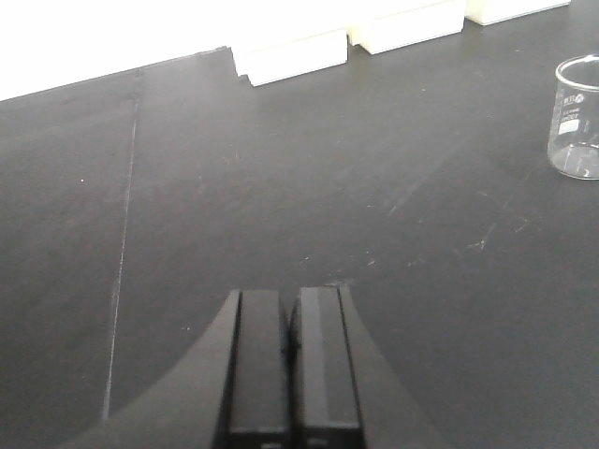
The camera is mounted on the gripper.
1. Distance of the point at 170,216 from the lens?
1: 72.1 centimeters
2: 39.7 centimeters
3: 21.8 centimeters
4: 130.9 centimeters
2
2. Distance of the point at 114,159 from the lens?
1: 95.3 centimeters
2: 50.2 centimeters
2
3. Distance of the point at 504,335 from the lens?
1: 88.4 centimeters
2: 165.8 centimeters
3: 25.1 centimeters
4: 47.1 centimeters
3
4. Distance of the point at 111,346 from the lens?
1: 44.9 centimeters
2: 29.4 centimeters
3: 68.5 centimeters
2
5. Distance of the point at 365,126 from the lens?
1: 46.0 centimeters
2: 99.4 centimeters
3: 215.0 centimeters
1
